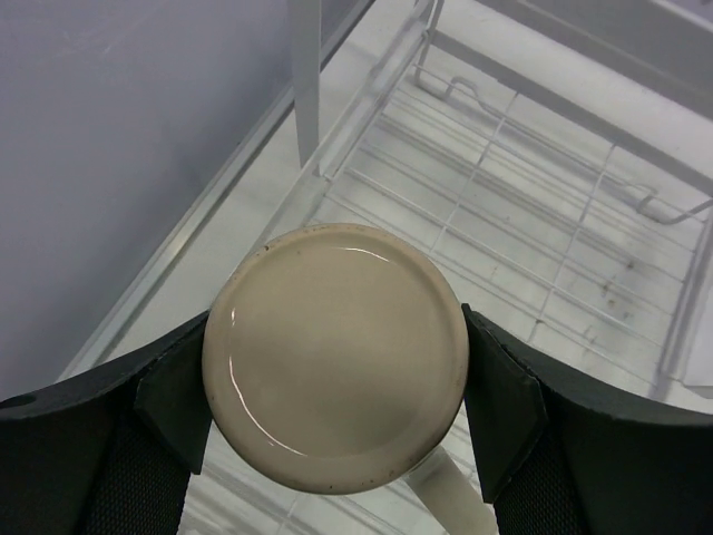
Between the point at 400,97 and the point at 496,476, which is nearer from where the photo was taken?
the point at 496,476

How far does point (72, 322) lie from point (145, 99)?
0.169 metres

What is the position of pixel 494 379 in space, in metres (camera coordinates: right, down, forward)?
(0.032, 0.027, 0.107)

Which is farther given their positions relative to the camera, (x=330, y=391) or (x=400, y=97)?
(x=400, y=97)

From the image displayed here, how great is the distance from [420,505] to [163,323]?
22.0 centimetres

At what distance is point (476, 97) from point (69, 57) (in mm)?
300

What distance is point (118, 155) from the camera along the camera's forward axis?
0.271 metres

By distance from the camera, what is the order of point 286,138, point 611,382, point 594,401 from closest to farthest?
1. point 594,401
2. point 611,382
3. point 286,138

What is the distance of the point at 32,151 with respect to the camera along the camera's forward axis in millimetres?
217

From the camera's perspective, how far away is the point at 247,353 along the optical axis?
115 millimetres

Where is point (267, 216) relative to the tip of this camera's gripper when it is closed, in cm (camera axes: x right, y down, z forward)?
(-6.7, -6.7, 19.4)

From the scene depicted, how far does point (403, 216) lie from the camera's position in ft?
1.149

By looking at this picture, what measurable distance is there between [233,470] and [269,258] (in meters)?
0.224

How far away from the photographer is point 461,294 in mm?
334

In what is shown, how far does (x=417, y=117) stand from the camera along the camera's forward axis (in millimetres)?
377

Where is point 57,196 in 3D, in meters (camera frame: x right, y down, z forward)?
(-0.175, -0.042, 0.245)

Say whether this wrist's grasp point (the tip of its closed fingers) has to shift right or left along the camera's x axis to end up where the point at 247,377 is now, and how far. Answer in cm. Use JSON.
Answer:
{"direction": "left", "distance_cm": 2.2}

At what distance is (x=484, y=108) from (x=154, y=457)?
36.8 cm

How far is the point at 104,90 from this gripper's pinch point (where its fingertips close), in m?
0.203

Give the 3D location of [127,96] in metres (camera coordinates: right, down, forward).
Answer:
(-0.139, -0.103, 0.253)

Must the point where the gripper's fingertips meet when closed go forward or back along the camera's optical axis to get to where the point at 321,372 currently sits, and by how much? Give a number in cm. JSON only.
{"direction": "back", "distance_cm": 3.4}

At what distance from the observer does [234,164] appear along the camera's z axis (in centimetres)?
36.2

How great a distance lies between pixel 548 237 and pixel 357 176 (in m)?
0.164

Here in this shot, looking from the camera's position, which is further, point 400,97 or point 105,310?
point 400,97

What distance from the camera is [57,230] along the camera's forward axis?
25.8 cm

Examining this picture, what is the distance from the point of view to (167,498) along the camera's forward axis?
10.7 centimetres

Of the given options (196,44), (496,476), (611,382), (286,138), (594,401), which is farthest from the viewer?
(286,138)
